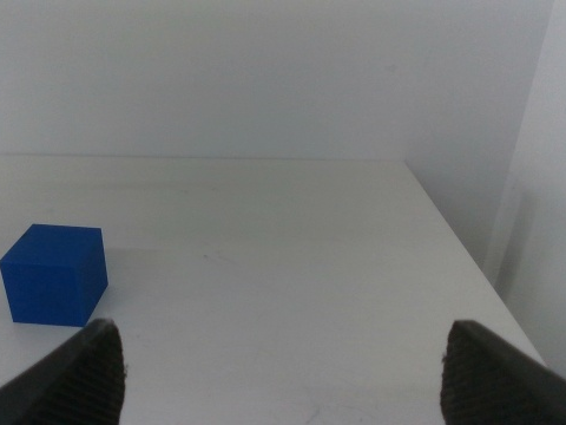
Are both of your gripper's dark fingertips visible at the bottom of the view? Yes, both dark fingertips are visible near the bottom corners.
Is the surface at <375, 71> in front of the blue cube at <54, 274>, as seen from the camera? no
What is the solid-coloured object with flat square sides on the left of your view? It is a blue cube.
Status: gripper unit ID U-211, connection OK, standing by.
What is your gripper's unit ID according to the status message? U-211
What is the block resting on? The block is resting on a plain, pale flat surface.
